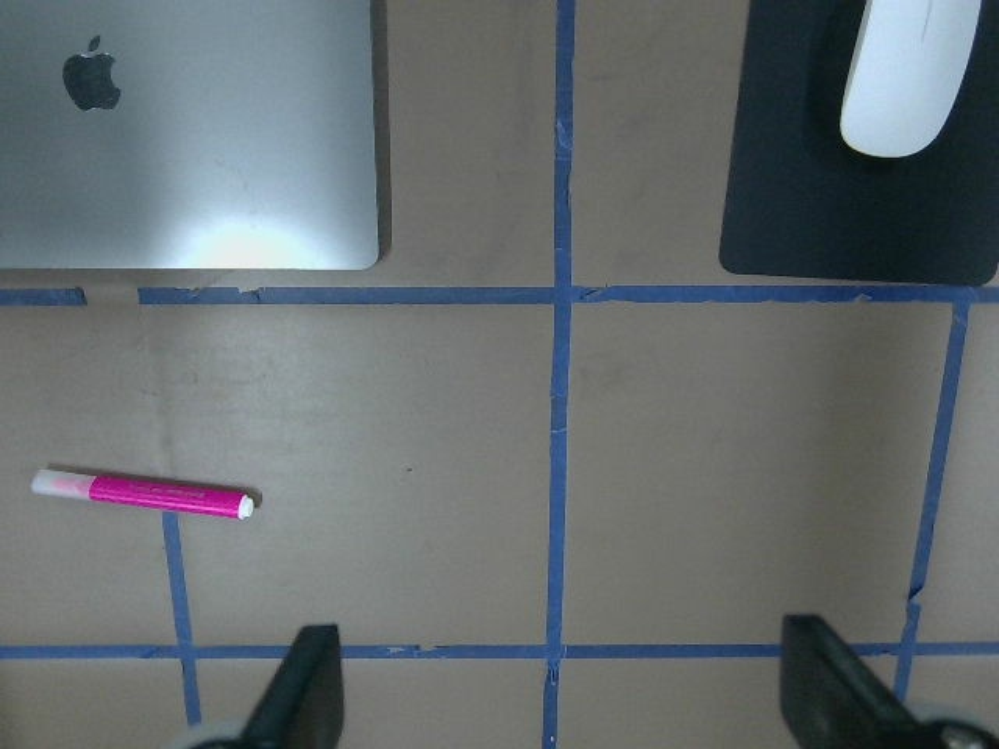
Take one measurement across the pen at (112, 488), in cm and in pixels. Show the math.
Actual span ≈ 13.9 cm
Endpoints: (33, 479), (257, 505)
Span in pixels = √((257 - 33)² + (505 - 479)²) = 226 px
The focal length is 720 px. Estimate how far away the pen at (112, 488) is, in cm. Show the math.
Distance from the camera = focal length × actual span / span in pixels = 720 × 13.9 / 226 = 44.3 cm
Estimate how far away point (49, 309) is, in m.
0.42
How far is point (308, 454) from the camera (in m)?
0.45
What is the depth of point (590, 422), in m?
0.45
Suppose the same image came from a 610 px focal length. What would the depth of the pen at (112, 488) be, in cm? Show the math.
Distance from the camera = focal length × actual span / span in pixels = 610 × 13.9 / 226 = 37.5 cm
